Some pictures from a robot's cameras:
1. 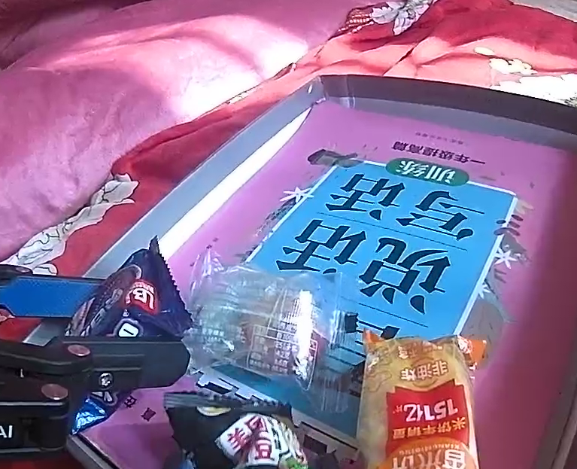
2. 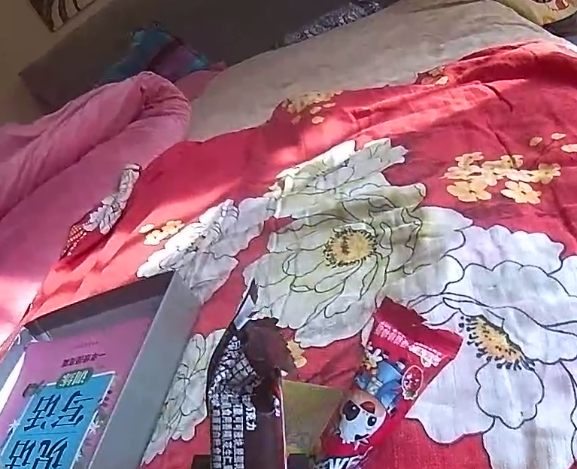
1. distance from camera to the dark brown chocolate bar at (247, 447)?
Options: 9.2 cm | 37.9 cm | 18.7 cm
9.2 cm
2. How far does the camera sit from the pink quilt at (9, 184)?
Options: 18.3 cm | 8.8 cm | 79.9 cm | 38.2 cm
79.9 cm
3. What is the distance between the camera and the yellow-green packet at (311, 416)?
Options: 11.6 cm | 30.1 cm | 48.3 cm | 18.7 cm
18.7 cm
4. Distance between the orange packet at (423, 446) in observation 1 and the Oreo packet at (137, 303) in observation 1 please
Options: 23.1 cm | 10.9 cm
10.9 cm
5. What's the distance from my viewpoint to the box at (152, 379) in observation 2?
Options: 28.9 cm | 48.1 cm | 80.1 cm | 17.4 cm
28.9 cm
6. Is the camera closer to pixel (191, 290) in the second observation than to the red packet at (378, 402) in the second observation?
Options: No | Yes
No
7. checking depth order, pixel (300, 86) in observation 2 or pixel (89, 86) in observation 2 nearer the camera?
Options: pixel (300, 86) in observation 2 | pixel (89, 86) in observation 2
pixel (300, 86) in observation 2
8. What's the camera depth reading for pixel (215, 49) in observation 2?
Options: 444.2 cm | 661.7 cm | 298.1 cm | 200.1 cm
200.1 cm
